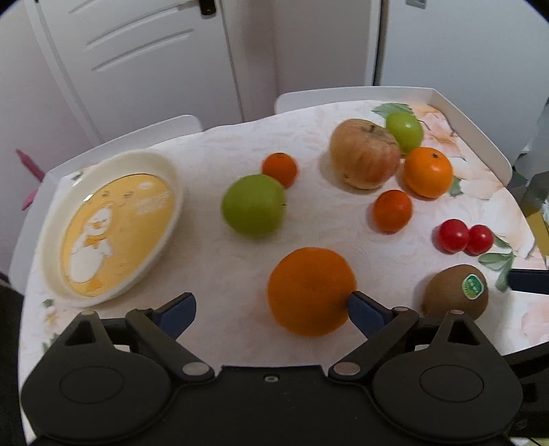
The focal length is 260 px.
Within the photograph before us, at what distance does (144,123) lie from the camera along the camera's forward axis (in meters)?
1.080

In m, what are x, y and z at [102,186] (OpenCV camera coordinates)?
(-0.224, -0.068, 0.280)

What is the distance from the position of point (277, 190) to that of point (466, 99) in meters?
0.589

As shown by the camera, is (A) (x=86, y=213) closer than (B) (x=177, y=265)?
No

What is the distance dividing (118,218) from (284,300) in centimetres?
21.4

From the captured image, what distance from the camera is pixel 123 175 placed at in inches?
11.20

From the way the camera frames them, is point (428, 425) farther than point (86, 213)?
No

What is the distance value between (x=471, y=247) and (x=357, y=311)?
0.538 feet

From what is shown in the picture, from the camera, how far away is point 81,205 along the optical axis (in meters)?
0.268

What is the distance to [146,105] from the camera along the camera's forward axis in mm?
1001

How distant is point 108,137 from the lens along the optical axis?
1.067 meters

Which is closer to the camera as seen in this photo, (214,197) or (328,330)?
(328,330)

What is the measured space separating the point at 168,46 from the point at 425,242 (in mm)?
1159

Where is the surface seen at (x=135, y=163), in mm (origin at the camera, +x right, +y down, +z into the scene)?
(-169, -92, 277)

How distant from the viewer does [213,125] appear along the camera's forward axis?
1.208 meters

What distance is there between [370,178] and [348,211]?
39 mm

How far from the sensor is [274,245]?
22.3cm

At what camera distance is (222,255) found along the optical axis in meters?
0.222

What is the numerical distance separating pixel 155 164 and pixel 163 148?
59 millimetres

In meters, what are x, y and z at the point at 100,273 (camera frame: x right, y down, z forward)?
(-0.173, 0.037, 0.215)

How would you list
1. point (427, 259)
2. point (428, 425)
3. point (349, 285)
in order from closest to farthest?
point (428, 425), point (349, 285), point (427, 259)

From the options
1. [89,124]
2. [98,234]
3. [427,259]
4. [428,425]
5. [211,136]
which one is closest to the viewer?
[428,425]

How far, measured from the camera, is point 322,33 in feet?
1.443
